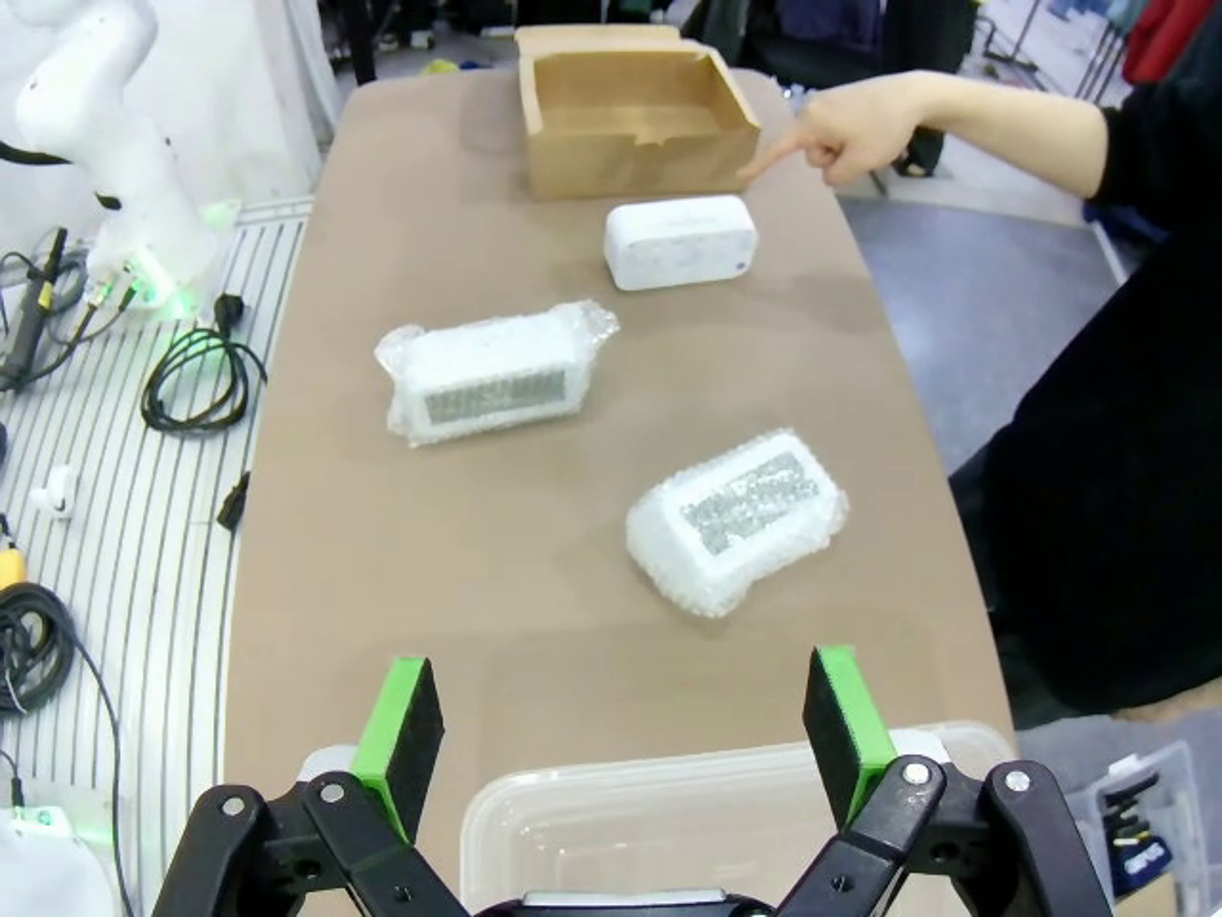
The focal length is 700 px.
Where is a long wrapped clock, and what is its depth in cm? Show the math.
Pixel: (487, 371)
Endpoints: (395, 388), (597, 359)
Span in the image = sqrt((597 - 395)^2 + (388 - 359)^2) = 204 px
Actual span: about 15.2 cm
Depth = focal length * actual span / span in the image = 700 * 15.2 / 204 = 52.2 cm
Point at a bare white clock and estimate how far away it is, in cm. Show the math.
Pixel: (680, 241)
Endpoints: (603, 251), (757, 233)
Span in the image = sqrt((757 - 603)^2 + (251 - 233)^2) = 155 px
Actual span: about 14.3 cm
Depth = focal length * actual span / span in the image = 700 * 14.3 / 155 = 64.6 cm
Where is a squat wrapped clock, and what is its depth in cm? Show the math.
Pixel: (739, 512)
Endpoints: (698, 466), (770, 572)
Span in the image = sqrt((770 - 698)^2 + (572 - 466)^2) = 128 px
Actual span: about 8.8 cm
Depth = focal length * actual span / span in the image = 700 * 8.8 / 128 = 48.1 cm
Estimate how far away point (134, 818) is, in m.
0.49
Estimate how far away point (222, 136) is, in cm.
162.8
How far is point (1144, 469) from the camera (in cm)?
45.5
